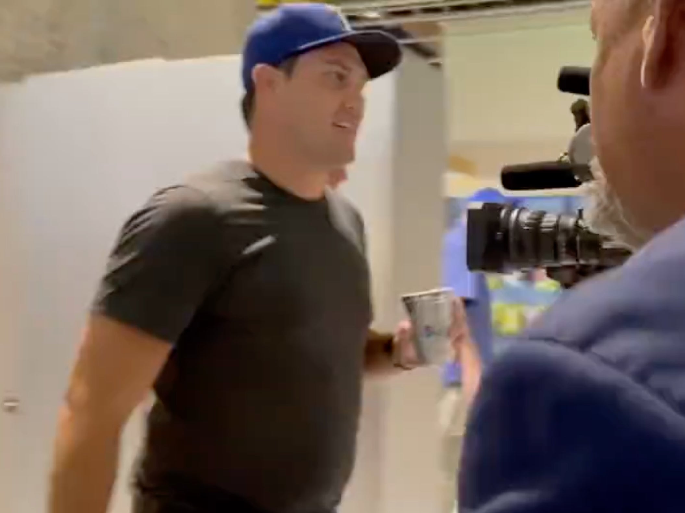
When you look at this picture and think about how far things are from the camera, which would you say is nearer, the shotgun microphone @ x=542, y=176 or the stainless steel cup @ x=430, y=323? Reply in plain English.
The nearer one is the shotgun microphone.
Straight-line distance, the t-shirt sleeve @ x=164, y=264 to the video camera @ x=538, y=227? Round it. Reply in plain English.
Roughly 0.6m.
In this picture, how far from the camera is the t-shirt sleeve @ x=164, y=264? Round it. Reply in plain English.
That's 2.6m.
